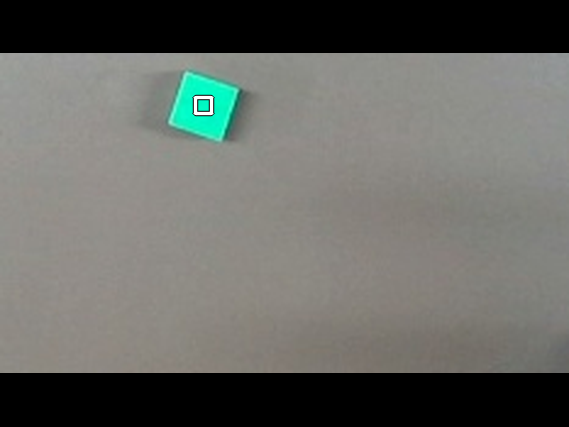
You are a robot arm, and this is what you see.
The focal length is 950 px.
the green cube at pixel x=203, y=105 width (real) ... 4.1 centimetres
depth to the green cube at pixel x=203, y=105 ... 60.9 centimetres
